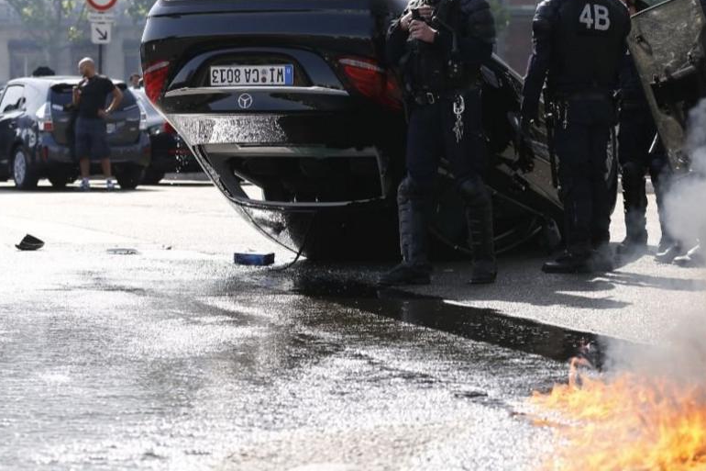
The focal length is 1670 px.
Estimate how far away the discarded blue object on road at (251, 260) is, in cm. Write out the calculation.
Opposite edges: (232, 258), (274, 259)
True span ≈ 25.5 cm
Apparent span = √((274 - 232)² + (259 - 258)²) = 42 px
Depth = focal length · true span / apparent span = 1670 · 25.5 / 42 = 1013.9 cm
